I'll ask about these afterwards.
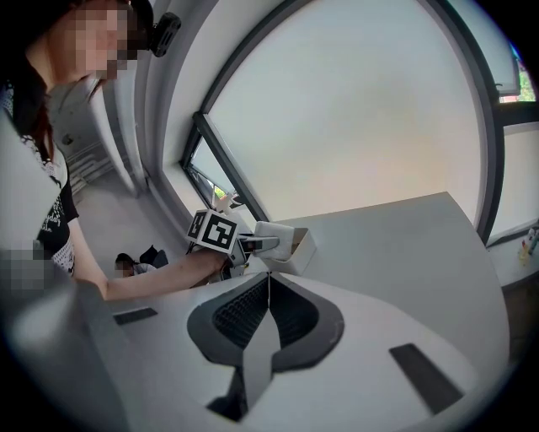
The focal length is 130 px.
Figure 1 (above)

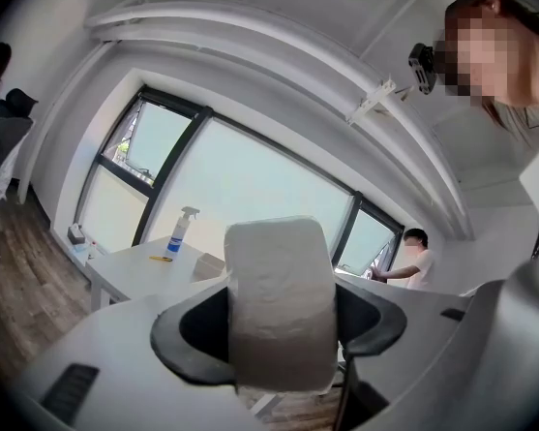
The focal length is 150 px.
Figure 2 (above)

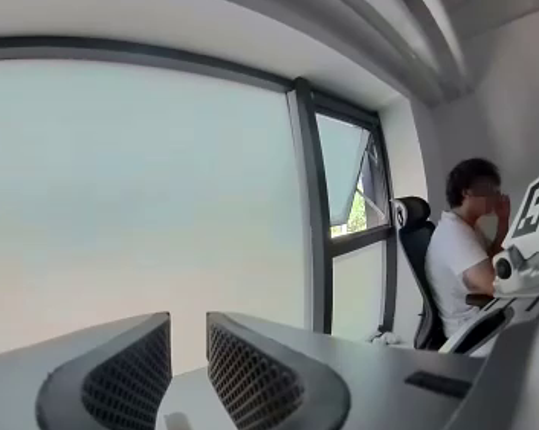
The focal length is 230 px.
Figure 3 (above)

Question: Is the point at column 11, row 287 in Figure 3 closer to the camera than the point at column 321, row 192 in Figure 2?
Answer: yes

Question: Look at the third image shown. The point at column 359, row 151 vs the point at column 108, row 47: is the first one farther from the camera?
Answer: yes

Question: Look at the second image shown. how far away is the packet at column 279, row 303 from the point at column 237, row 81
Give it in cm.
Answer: about 137.0 cm

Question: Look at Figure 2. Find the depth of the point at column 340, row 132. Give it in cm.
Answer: about 98.6 cm

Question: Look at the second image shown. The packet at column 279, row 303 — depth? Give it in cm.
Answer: about 7.4 cm

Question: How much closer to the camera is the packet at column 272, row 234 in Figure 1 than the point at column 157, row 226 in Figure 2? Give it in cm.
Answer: 83.2 cm

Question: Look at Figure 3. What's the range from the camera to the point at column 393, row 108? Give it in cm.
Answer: about 163.2 cm

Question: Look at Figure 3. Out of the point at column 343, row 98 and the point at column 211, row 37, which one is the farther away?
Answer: the point at column 343, row 98

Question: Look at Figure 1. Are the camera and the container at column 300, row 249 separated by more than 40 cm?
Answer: no

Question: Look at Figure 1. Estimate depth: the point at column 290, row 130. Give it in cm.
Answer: about 69.1 cm

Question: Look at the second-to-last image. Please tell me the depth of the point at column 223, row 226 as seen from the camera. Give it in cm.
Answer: about 123.5 cm

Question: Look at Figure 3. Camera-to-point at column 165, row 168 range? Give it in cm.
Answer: about 75.5 cm

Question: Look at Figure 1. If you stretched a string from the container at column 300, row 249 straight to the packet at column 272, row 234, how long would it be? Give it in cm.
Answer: about 8.0 cm

